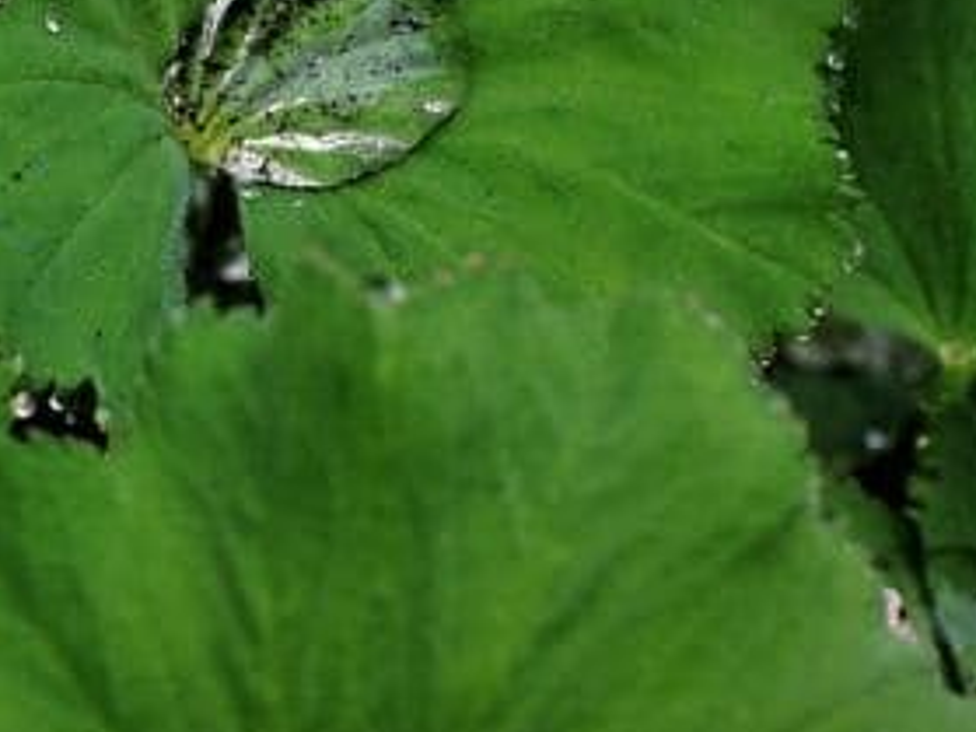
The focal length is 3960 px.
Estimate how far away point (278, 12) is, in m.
0.26
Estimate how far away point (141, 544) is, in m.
0.23
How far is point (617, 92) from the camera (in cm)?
25.9
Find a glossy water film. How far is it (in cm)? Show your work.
Location: (320, 75)
Edges: (173, 117), (460, 33)
Apparent span = √((460 - 173)² + (117 - 33)²) = 299 px
Physical span ≈ 2.0 cm
Depth = focal length × physical span / apparent span = 3960 × 2.0 / 299 = 26.5 cm
